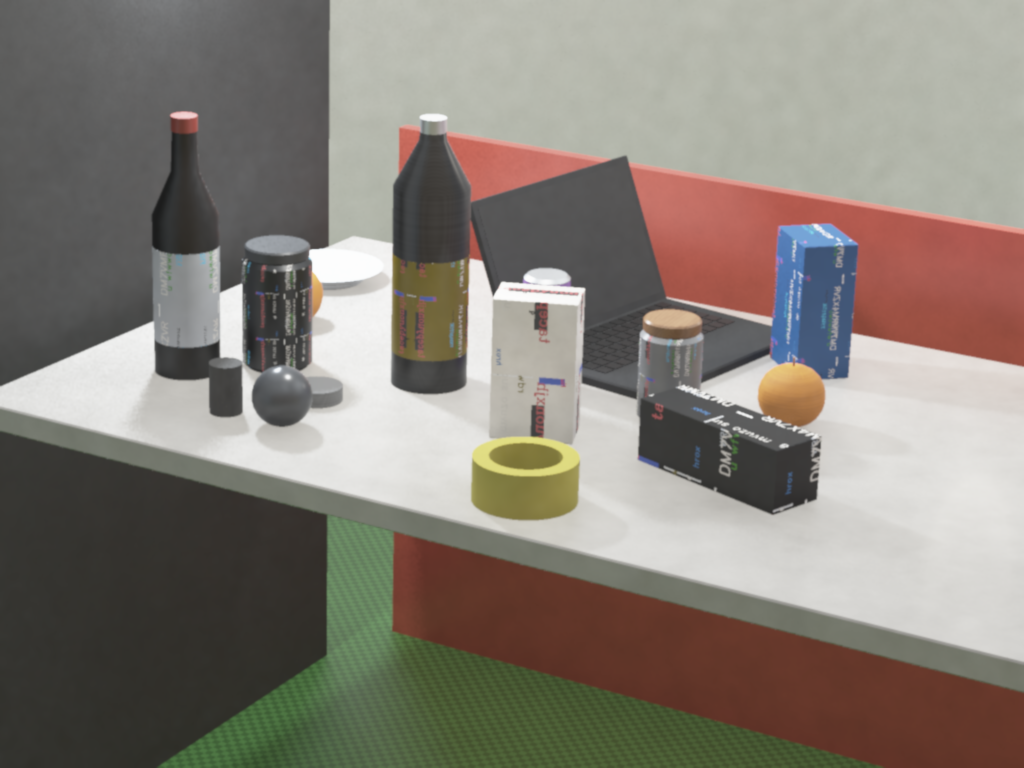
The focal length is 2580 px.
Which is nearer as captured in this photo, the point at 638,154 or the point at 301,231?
the point at 301,231

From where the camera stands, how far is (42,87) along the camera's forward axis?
9.681 ft

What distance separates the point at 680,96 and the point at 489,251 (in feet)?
8.857

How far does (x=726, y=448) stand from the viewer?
2.648 metres

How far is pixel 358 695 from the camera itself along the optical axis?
364.2 centimetres

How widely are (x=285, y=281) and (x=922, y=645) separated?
3.041ft

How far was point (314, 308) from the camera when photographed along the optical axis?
10.251 feet

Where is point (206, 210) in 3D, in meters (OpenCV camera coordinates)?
(-0.343, -0.195, 2.898)

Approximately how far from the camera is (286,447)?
2.759m

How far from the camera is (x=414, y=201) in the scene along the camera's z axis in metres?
2.855

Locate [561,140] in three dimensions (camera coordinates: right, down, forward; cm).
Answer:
(10.8, -52.9, 561.3)

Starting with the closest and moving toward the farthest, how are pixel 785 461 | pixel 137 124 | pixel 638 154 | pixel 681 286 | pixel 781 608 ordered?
1. pixel 781 608
2. pixel 785 461
3. pixel 137 124
4. pixel 681 286
5. pixel 638 154

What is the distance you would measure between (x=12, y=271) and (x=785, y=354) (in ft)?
2.961

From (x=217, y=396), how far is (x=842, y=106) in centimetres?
318.2

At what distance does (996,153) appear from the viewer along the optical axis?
5906 millimetres

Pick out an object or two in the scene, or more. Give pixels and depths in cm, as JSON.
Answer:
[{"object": "box", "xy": [536, 362], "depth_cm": 276.6}]

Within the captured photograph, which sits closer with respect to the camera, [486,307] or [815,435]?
[815,435]

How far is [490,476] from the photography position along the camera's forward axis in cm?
258.5
